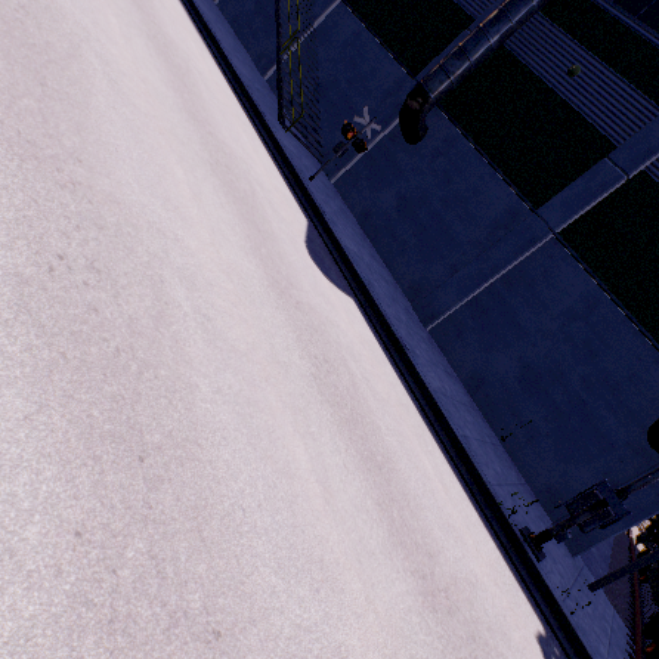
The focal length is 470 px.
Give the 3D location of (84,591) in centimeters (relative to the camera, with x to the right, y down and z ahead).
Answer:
(-130, 142, 257)

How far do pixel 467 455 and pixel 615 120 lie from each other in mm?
11817

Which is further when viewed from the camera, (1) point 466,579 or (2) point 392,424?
(2) point 392,424

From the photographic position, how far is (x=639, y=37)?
48.0 ft

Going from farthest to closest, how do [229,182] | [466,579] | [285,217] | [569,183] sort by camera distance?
[569,183] > [285,217] > [229,182] > [466,579]

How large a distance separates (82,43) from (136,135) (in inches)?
79.4

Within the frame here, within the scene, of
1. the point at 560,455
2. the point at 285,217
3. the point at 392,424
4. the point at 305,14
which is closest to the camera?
the point at 392,424

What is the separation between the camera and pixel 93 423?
3.37 meters

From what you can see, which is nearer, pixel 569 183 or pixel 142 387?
pixel 142 387

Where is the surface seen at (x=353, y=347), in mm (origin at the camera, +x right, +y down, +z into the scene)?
(499, 384, 9057)

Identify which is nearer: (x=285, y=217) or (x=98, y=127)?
(x=98, y=127)

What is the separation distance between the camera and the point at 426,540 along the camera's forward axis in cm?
610

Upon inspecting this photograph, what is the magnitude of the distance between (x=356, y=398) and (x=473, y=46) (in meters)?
14.4

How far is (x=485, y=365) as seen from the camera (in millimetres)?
14384

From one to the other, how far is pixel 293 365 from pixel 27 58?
481cm

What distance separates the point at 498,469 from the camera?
11.1 meters

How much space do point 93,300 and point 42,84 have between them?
3480 mm

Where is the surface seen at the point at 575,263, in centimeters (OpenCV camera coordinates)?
(742, -195, 1374)

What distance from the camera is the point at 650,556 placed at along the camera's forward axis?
33.0 feet

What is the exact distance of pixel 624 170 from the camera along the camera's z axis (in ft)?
44.4

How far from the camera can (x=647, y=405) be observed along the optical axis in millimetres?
11649

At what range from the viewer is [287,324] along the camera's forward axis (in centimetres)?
723

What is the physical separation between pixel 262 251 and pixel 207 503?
5.51 metres
